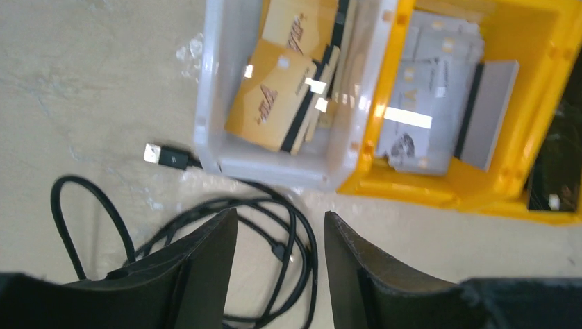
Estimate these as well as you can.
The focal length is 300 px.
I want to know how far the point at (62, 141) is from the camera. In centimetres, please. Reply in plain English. The camera is separated from the point at (62, 141) by 29.0 centimetres.
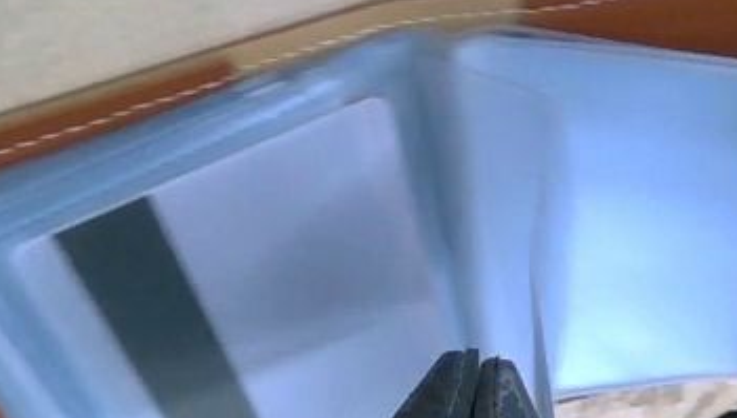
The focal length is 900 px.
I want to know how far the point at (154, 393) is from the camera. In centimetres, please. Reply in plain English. The camera is separated from the point at (154, 393) by 14.7 centimetres.
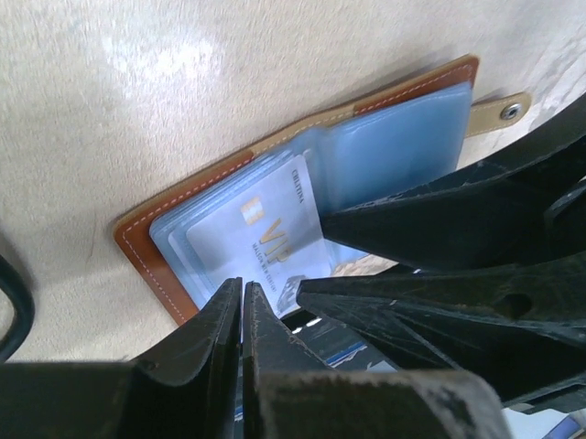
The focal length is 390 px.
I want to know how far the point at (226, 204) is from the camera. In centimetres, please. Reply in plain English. The camera is separated from the point at (226, 204) by 14.2 centimetres.
